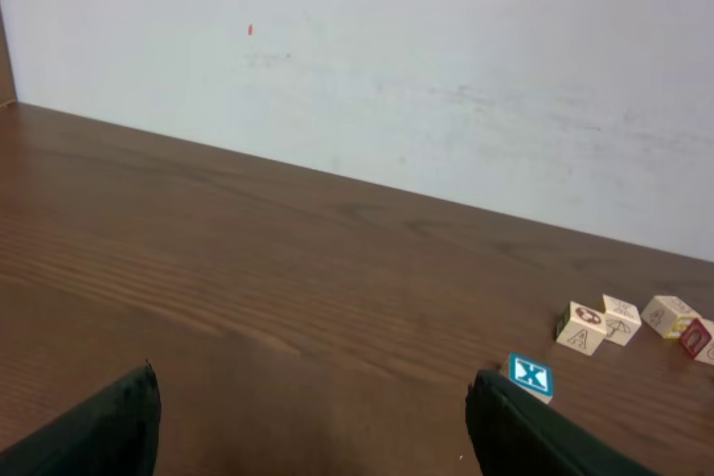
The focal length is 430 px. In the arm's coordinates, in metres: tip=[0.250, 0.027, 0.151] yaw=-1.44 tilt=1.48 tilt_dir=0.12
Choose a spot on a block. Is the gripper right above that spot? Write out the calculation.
Block: pixel (581, 328)
Spot straight below the gripper: below the picture
Gap right in the picture ≈ 0.260 m
Gap up in the picture ≈ 0.212 m
Picture right, in the arm's axes = (cos(yaw), sin(yaw)) = (cos(-1.44), sin(-1.44)) = (0.130, -0.991)
Picture up, in the arm's axes = (-sin(yaw), cos(yaw)) = (0.991, 0.130)
Move = gap right * picture right + gap up * picture up = 0.260 * (0.130, -0.991) + 0.212 * (0.991, 0.130) = (0.244, -0.230) m
Goal = tip + move = (0.250, 0.027) + (0.244, -0.230) = (0.494, -0.203) m
Length of the move = sqrt(0.244^2 + (-0.230)^2) = 0.335 m
Lined up (within 0.02 m)? 0.335 >= 0.02, so no
